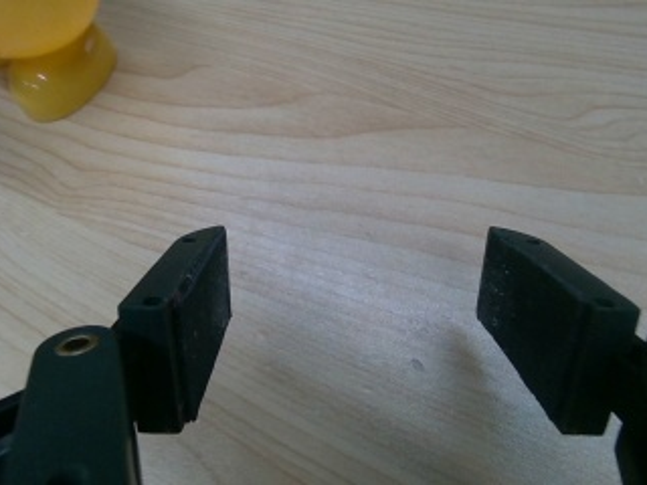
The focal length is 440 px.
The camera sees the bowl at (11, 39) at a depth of 14.3 cm.
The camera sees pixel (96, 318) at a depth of 12.7 cm.
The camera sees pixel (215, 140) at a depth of 16.2 cm.
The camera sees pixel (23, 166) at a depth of 16.2 cm.
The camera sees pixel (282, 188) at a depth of 14.7 cm.
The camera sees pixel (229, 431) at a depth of 10.8 cm.
